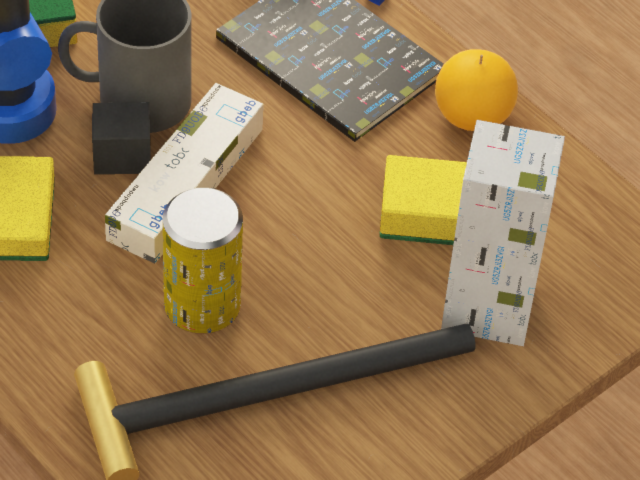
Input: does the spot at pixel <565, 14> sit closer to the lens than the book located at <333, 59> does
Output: No.
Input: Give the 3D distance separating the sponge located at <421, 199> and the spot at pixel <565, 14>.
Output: I get 3.9 feet.
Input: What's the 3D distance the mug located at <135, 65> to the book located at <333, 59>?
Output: They're about 0.7 feet apart.
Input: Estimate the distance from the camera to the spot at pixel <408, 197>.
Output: It's roughly 6.1 feet from the lens.
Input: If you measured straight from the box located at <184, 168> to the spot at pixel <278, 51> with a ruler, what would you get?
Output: I get 0.6 feet.
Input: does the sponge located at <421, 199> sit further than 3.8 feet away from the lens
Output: Yes.
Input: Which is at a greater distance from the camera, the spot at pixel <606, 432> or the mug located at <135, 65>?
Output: Looks like the spot at pixel <606, 432>.
